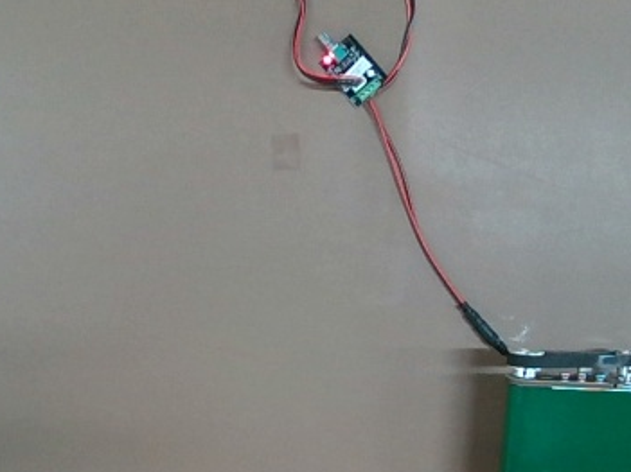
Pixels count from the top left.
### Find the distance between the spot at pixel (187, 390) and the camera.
0.588 m.

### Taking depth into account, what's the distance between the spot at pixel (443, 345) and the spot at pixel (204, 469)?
0.237 m.

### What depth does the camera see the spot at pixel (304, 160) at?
0.598 m.

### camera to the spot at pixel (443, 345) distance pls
0.611 m.

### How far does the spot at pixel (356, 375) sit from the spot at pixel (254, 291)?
0.116 m.

